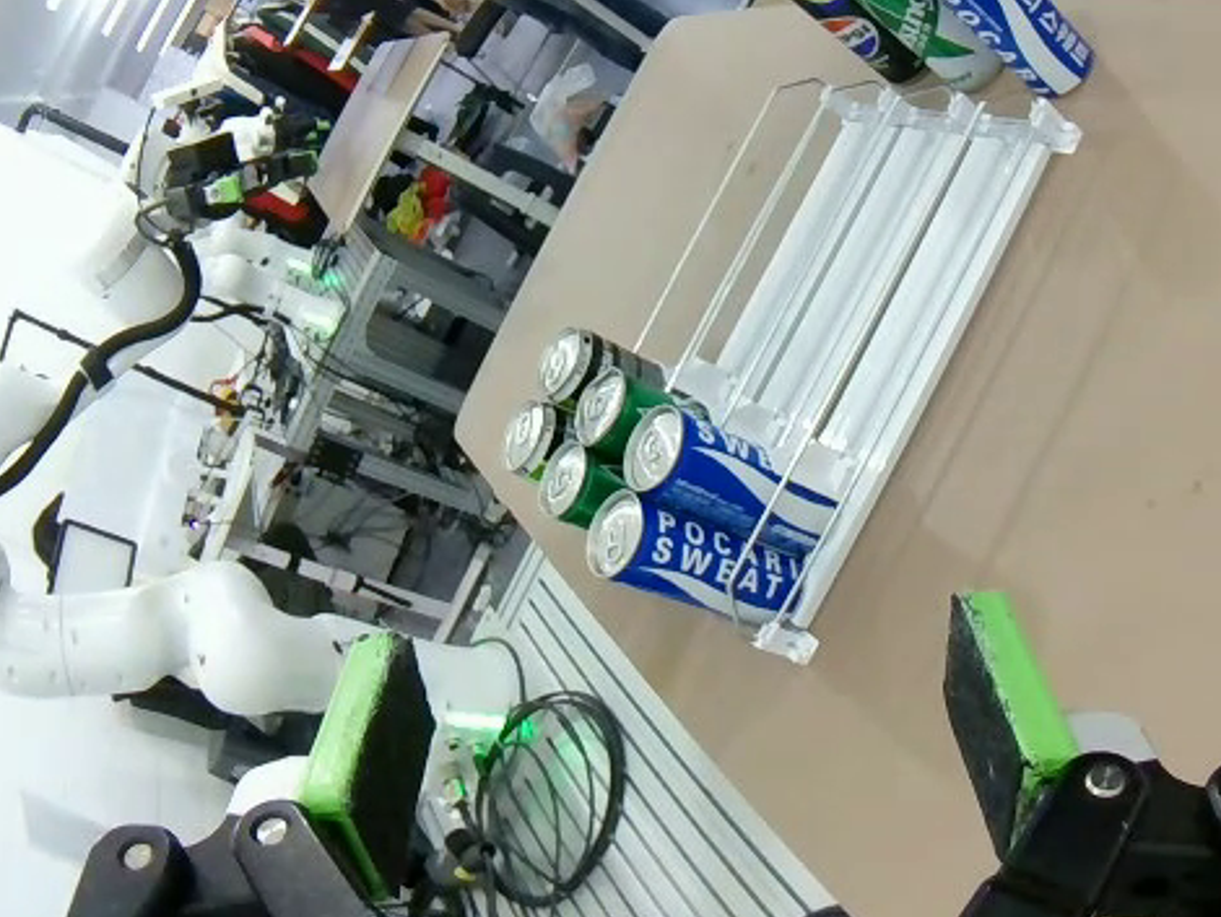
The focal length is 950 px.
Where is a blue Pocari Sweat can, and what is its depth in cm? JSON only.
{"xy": [648, 546], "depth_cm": 51.1}
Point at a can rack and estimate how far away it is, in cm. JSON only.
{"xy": [861, 297], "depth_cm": 65.1}
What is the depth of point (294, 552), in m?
2.869
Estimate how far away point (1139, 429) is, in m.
0.458
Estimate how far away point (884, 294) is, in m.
0.635
